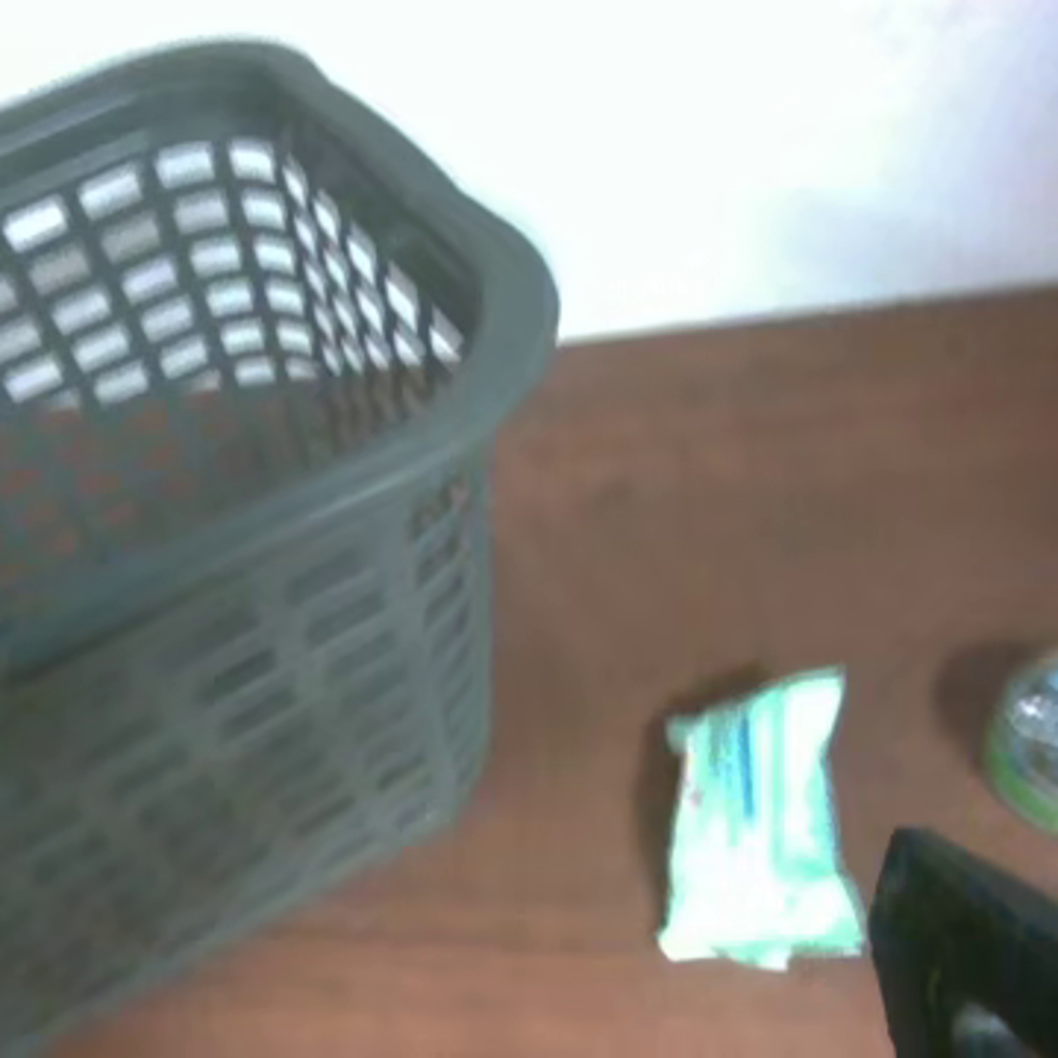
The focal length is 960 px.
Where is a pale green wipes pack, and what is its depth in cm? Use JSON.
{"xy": [765, 900], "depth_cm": 36.7}
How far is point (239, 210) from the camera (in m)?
0.47
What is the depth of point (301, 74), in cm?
39.8
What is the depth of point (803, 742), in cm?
40.2
